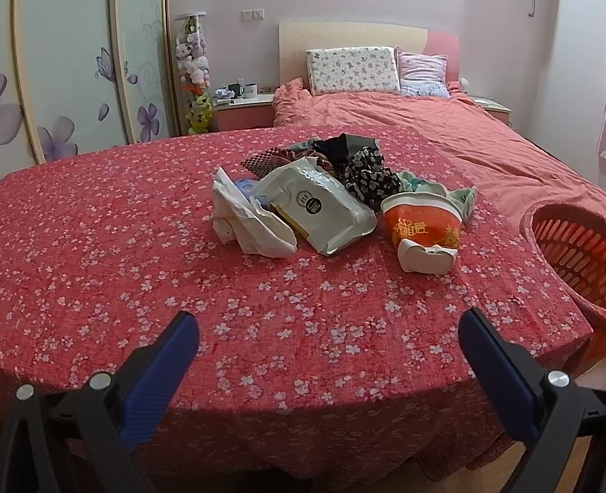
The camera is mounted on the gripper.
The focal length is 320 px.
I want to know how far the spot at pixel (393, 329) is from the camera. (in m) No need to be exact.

Estimated at 0.24 metres.

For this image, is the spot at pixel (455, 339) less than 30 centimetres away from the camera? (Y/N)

Y.

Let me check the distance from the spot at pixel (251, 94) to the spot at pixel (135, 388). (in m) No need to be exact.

About 2.35 metres apart.

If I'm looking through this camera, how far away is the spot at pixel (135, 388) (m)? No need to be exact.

About 0.07 metres.

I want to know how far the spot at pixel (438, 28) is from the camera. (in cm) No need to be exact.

194 centimetres from the camera.

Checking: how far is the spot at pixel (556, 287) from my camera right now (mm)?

Maybe 248 millimetres.

